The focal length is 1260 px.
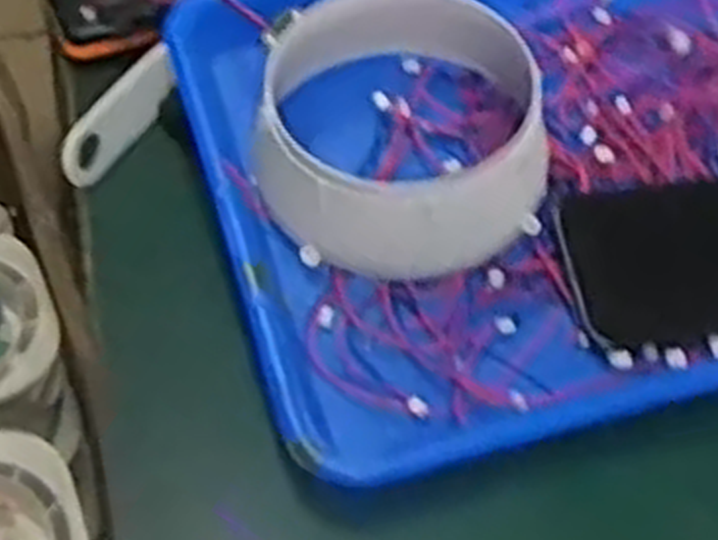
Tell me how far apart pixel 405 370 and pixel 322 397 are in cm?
3.9

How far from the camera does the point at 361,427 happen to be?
0.491 meters

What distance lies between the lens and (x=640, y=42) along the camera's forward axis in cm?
60.5

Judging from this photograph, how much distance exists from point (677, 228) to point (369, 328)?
154 mm

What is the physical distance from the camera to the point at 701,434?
0.522 m

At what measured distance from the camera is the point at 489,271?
53.6 centimetres

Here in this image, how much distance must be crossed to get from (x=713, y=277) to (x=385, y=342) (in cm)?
16.5

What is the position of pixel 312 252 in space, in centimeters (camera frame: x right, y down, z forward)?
(-1.9, -0.8, 52.3)

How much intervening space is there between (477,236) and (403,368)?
0.064m

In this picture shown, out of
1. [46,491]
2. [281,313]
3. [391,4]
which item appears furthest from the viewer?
[46,491]

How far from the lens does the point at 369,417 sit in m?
0.496

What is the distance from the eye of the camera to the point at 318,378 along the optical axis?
1.636ft

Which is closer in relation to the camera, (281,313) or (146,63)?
(281,313)

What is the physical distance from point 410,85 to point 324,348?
13.9 cm

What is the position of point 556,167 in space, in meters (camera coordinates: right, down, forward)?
(0.086, -0.045, 0.554)

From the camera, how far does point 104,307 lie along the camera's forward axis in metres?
0.619

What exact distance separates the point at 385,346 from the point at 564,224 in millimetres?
99

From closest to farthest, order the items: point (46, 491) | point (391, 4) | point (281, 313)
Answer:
point (281, 313), point (391, 4), point (46, 491)

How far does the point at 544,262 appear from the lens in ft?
1.757

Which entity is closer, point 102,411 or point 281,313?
point 281,313

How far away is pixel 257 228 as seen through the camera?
53.3 cm

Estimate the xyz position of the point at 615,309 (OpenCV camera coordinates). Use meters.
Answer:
(0.117, 0.017, 0.588)

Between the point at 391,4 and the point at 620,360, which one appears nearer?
the point at 620,360
